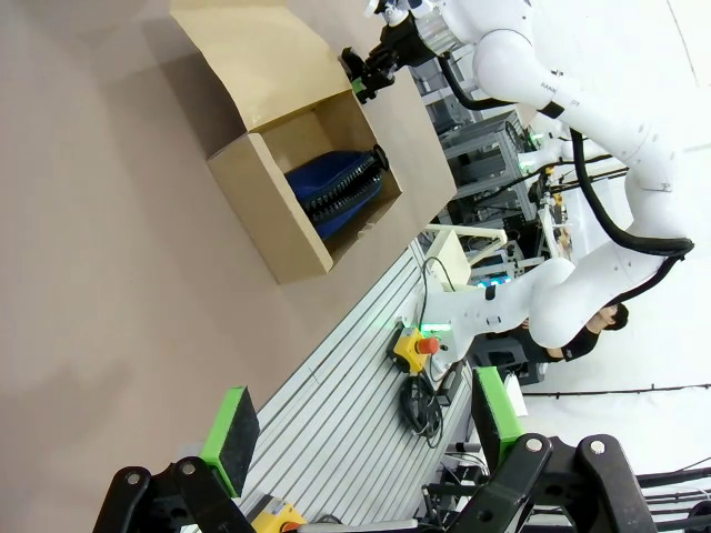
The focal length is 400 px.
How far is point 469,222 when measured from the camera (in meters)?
2.81

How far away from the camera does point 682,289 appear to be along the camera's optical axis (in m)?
2.76

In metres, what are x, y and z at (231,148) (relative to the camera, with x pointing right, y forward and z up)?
(-0.136, 0.410, 0.136)

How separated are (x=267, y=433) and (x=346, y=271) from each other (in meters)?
0.29

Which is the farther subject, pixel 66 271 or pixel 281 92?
pixel 281 92

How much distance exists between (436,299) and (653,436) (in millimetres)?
2386

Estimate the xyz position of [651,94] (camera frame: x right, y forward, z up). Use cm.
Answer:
(282.9, 284.9, 170.7)

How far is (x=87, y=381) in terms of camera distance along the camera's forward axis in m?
0.30

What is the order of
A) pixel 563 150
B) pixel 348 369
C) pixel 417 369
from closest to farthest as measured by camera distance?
1. pixel 348 369
2. pixel 417 369
3. pixel 563 150

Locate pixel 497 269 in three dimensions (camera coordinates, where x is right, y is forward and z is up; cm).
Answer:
(97.6, 268.0, 2.5)

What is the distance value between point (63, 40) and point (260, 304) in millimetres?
395

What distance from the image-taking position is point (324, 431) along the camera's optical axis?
0.71 m

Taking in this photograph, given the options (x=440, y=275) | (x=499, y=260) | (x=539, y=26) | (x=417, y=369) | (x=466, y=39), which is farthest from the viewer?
(x=539, y=26)

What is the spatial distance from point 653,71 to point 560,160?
1972mm

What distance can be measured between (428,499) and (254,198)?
2.954 feet

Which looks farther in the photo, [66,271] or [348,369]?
[348,369]

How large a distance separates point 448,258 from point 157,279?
1088 mm

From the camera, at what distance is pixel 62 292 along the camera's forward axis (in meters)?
0.29

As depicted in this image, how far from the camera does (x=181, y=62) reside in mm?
423

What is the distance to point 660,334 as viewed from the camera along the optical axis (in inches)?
104.92

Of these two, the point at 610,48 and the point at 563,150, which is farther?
the point at 610,48

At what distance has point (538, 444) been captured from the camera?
0.308 feet

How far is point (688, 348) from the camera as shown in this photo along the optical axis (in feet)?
7.86
